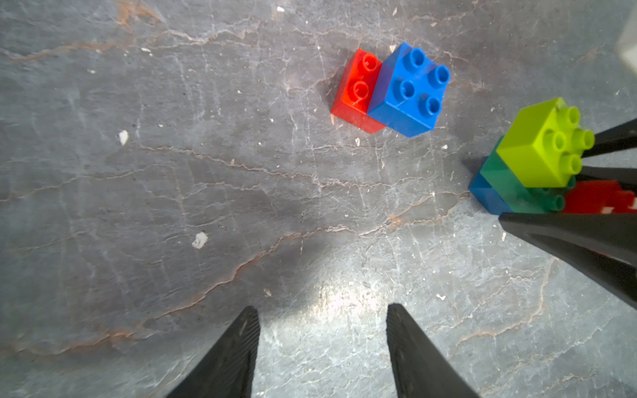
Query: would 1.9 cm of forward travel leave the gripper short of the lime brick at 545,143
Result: yes
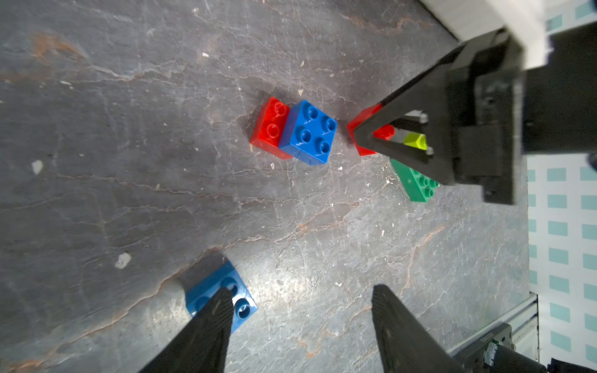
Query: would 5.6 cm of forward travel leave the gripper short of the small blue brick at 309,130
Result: yes
